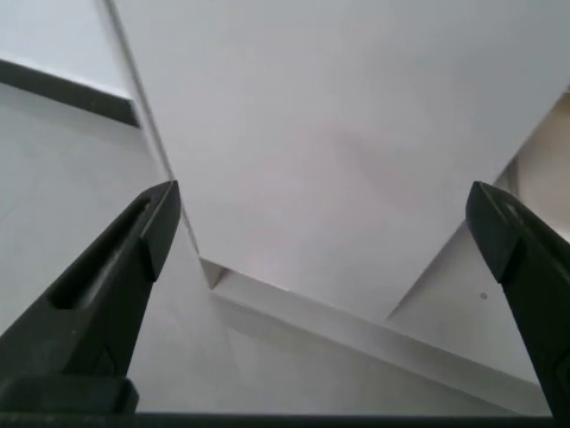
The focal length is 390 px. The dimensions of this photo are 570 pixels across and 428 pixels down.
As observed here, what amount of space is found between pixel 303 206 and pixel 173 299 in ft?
1.342

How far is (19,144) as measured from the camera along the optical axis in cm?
83.1

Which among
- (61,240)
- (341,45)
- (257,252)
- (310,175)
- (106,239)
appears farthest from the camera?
(61,240)

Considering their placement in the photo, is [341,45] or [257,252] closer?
[341,45]

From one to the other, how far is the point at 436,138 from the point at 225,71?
148mm

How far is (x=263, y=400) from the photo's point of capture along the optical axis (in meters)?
0.609

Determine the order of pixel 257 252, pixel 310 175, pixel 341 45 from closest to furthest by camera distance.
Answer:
pixel 341 45
pixel 310 175
pixel 257 252

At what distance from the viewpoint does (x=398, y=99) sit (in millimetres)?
233

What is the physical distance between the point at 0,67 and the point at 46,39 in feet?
0.641

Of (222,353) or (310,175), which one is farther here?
(222,353)

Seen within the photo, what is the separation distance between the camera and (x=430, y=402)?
0.605 m

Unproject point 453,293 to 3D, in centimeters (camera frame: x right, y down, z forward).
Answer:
(23.4, 11.0, 52.9)

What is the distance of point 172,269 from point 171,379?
0.184 meters

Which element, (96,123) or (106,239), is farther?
(96,123)

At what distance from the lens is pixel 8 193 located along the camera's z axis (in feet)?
2.554

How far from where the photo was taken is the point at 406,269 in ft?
1.257

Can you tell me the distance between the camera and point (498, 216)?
108mm

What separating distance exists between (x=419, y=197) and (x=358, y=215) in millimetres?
63

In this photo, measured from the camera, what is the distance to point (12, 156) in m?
0.818

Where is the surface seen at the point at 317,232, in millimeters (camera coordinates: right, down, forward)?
(33, 18, 388)

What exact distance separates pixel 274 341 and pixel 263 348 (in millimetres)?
22

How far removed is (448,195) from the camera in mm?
281

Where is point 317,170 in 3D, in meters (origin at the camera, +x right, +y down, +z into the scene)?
(0.027, -0.035, 0.311)
